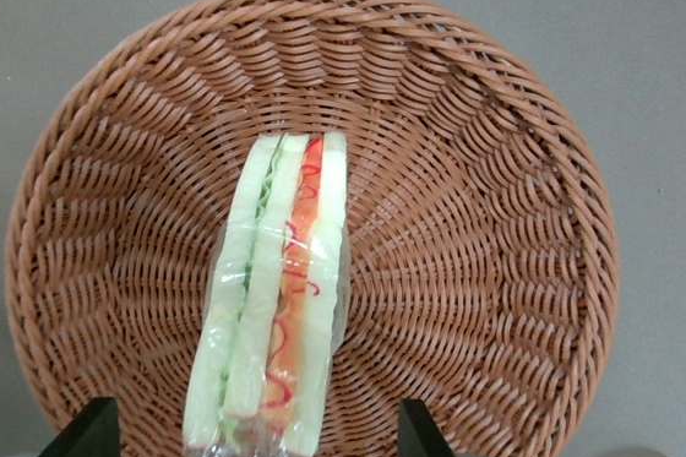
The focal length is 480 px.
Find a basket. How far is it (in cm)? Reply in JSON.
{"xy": [490, 197], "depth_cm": 25.3}
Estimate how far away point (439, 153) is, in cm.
25.1
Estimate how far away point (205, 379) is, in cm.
16.5
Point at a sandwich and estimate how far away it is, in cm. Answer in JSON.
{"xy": [270, 320], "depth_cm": 17.5}
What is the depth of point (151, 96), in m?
0.23
